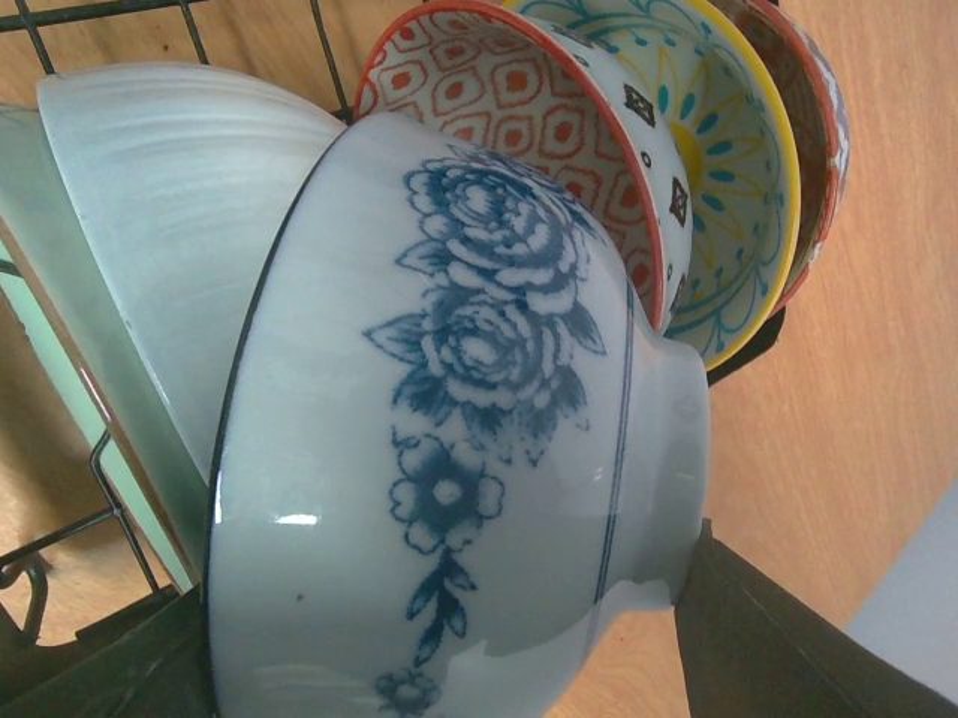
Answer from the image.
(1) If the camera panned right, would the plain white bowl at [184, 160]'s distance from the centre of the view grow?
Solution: yes
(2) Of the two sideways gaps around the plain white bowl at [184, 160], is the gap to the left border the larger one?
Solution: no
